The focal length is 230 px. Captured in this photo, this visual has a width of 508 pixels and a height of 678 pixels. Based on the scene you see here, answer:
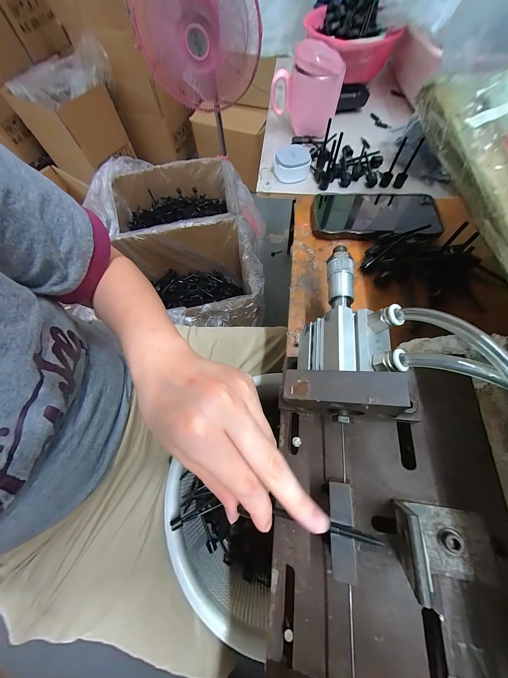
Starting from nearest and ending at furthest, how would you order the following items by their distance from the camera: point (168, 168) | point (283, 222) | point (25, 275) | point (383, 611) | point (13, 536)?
point (383, 611), point (25, 275), point (13, 536), point (168, 168), point (283, 222)

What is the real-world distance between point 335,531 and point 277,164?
0.448 metres

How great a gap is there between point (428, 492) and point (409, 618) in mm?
71

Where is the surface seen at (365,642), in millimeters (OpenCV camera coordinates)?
(67, 184, 141)

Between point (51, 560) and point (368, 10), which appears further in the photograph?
point (368, 10)

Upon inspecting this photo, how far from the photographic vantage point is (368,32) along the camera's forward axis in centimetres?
41.9

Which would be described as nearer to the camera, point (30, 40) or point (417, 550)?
point (417, 550)

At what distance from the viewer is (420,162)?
14.24 inches

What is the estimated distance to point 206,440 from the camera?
0.118 meters

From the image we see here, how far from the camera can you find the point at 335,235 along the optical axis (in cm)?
31.1

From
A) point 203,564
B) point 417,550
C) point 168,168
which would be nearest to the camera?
point 417,550

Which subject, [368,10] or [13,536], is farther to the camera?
[368,10]

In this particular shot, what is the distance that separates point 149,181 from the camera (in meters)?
0.887

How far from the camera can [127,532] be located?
0.315 m

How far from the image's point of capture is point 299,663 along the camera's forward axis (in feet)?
0.485

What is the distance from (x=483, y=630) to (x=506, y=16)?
2.033 feet

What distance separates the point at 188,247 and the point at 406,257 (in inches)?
26.12

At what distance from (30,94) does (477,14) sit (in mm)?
1910

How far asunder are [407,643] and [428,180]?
20.47 inches

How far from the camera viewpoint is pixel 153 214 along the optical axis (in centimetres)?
90.9

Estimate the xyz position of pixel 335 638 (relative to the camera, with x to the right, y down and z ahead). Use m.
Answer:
(0.051, 0.189, 0.147)

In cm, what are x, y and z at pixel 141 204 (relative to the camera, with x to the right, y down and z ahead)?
(-45.4, -54.0, 93.8)

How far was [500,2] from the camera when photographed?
0.275m
